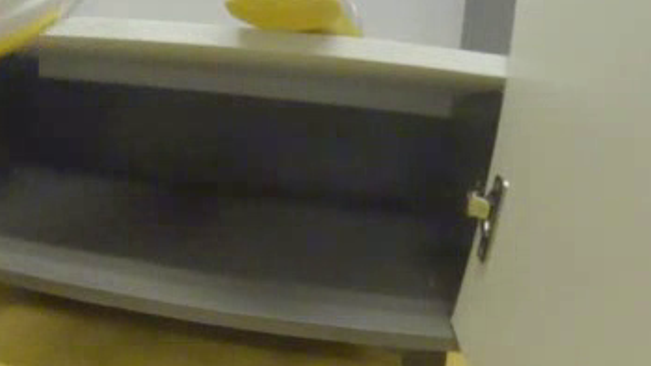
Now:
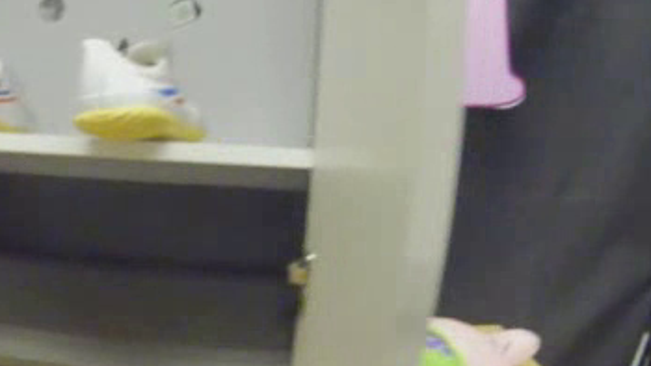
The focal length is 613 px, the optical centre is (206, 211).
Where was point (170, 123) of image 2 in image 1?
[337, 14]
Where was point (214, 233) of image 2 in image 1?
[345, 163]
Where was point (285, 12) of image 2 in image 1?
out of view
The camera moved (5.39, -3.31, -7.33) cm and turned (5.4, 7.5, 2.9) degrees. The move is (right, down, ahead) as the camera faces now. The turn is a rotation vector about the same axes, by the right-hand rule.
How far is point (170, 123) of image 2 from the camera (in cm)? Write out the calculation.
In image 1: (337, 14)
Lens distortion: too large to triangulate
Depth ≈ 45.7 cm
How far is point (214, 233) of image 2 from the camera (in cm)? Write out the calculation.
In image 1: (345, 163)
Lens distortion: too large to triangulate
Depth ≈ 75.9 cm
